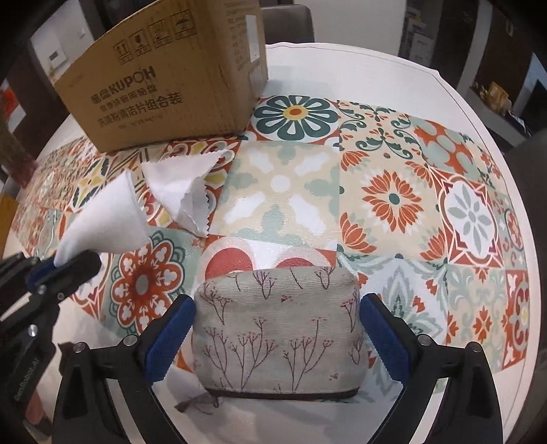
The distance of the brown cardboard box @ (163, 78) from the patterned mat @ (393, 197) is about 21 cm.
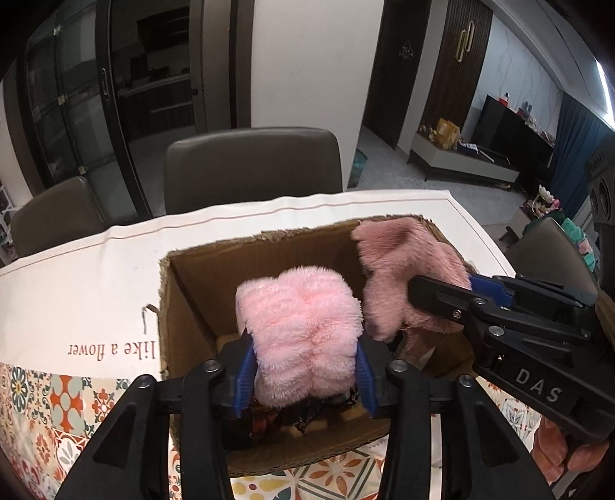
The distance of the dusty pink shaggy cloth @ (403, 276) from the open cardboard box @ (185, 292) is about 16 cm.
